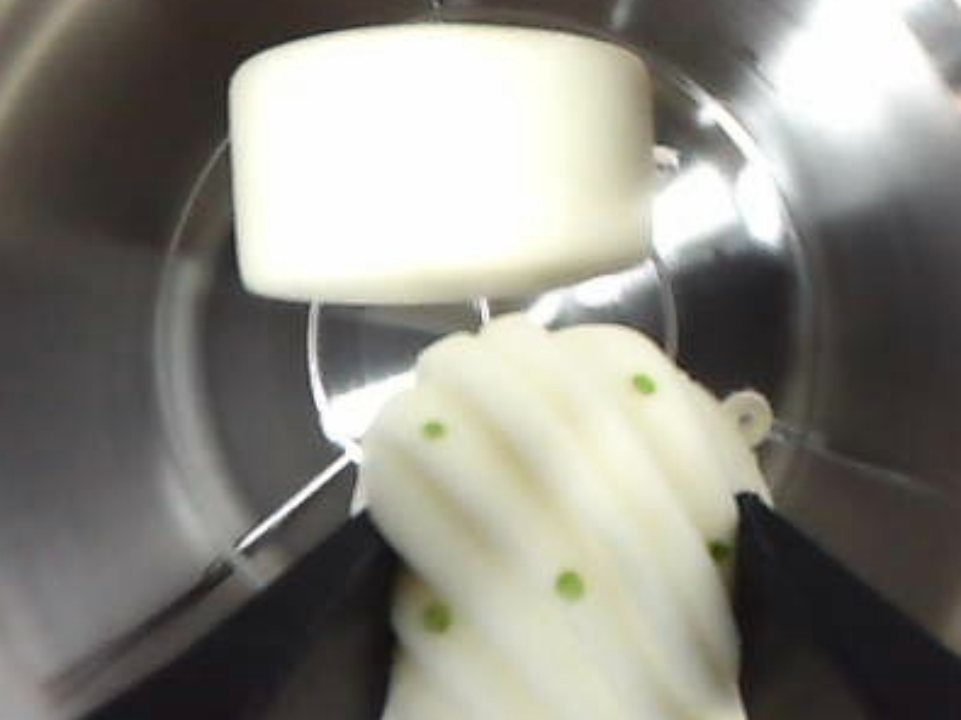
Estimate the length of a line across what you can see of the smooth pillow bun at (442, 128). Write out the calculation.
Actual size ≈ 3.5 cm
Opposite edges: (437, 20), (451, 302)
Size in the image = √((451 − 437)² + (302 − 20)²) = 282 px
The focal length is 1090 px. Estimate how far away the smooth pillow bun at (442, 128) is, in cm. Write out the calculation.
Depth = focal length × actual size / size in the image = 1090 × 3.5 / 282 = 13.5 cm
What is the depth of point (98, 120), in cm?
14.9
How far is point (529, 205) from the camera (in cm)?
13.7
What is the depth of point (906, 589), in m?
0.153
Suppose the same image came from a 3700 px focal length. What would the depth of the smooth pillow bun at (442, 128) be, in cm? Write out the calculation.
Depth = focal length × actual size / size in the image = 3700 × 3.5 / 282 = 45.9 cm
